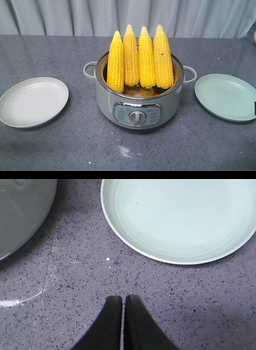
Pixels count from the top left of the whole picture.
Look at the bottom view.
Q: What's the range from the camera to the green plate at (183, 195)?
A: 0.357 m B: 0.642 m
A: A
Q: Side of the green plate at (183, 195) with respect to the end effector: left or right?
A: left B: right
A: B
